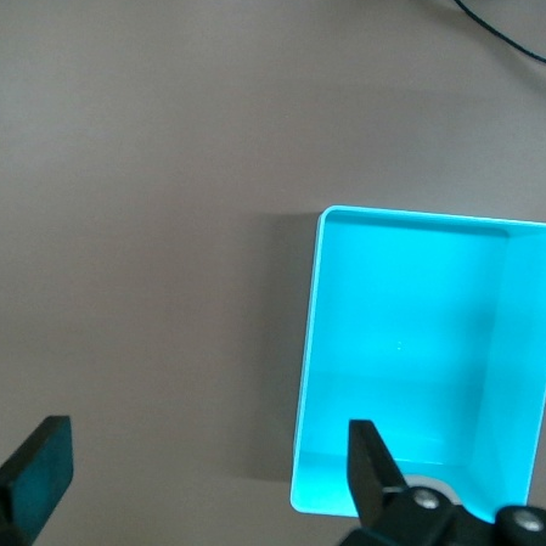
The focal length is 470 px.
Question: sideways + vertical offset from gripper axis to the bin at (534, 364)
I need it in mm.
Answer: right 311 millimeters, then down 88 millimeters

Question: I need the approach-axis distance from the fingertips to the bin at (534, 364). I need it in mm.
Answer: 305 millimeters

